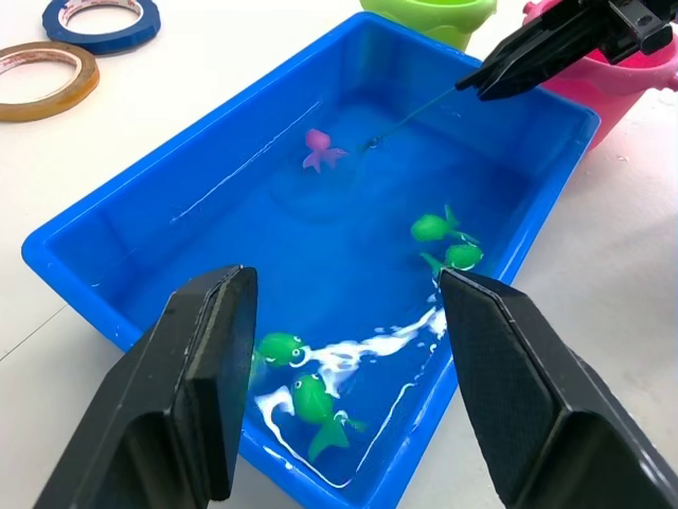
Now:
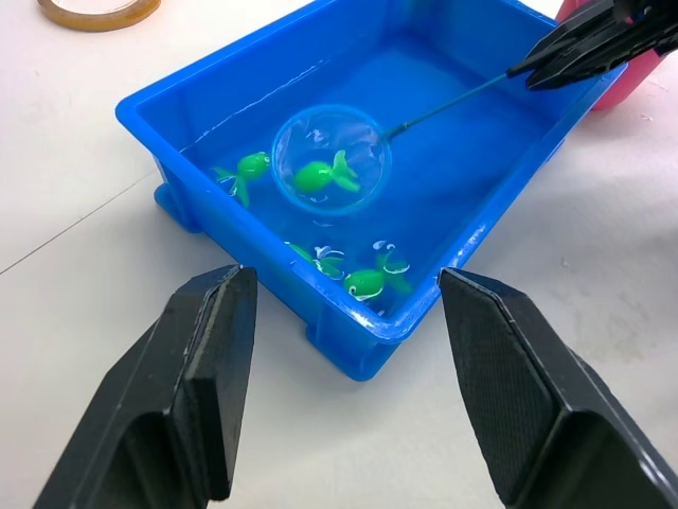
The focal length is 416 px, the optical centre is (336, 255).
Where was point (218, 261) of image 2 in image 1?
hidden
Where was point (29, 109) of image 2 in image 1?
out of view
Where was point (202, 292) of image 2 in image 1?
on the gripper
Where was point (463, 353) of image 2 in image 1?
on the gripper
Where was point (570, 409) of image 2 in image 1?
on the gripper
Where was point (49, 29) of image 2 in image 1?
out of view
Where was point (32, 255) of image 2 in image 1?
out of view
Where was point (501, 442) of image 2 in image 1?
on the gripper
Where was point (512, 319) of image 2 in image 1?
on the gripper
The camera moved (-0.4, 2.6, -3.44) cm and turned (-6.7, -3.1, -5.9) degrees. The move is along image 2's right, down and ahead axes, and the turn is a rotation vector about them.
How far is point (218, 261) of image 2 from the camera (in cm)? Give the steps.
Match in image 1: hidden, so can't triangulate
Depth ≈ 23.3 cm
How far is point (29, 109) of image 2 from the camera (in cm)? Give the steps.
Match in image 1: out of view, so can't triangulate
Depth ≈ 28.6 cm
